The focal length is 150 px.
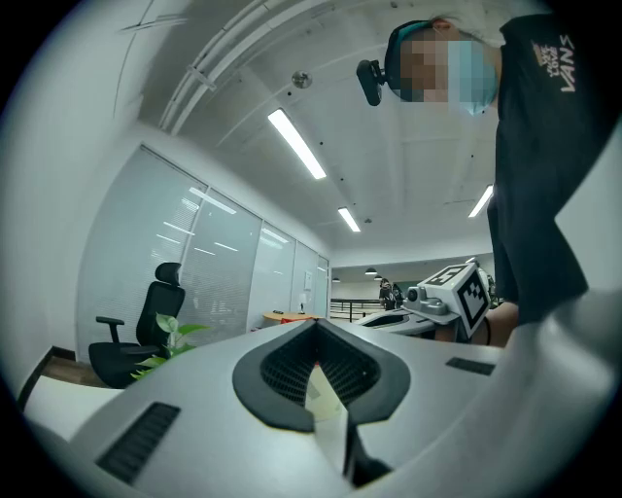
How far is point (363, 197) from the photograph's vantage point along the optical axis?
380.2cm

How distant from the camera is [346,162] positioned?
9.308 feet

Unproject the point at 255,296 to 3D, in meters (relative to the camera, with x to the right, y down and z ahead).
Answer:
(-0.941, 0.815, 2.264)

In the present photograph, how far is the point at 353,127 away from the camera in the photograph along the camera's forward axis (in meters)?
2.102

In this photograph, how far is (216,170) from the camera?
1.875m

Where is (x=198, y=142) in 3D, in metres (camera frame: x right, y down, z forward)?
(-1.682, -1.551, 1.576)

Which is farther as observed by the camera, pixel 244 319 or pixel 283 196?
pixel 283 196

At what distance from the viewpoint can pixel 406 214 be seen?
13.760 ft

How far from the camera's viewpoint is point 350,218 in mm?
3285

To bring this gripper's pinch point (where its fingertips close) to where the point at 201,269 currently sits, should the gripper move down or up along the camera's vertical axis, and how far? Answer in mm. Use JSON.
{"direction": "down", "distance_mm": 242}

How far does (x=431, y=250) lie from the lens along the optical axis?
13.699ft

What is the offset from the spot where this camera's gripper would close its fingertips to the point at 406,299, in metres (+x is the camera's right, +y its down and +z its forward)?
(0.139, 0.028, 0.089)

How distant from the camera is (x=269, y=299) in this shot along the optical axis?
8.283 ft

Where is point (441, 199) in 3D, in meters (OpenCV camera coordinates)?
(3.728, -1.356, 3.311)

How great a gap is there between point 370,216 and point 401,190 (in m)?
1.374

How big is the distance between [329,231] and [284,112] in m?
4.250

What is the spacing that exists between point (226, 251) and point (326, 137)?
102.13 inches

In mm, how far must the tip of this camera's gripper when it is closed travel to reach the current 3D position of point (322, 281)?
4383

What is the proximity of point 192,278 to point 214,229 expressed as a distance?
2.381 feet

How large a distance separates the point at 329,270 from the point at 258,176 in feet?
11.608

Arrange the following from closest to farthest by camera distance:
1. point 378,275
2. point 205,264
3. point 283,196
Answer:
point 205,264 → point 283,196 → point 378,275

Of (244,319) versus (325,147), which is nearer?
(244,319)

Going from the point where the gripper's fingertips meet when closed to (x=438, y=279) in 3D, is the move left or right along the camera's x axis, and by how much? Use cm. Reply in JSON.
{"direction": "right", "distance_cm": 17.1}

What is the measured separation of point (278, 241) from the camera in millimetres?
2945

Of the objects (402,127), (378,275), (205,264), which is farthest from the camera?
(378,275)

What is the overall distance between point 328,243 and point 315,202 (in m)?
1.652
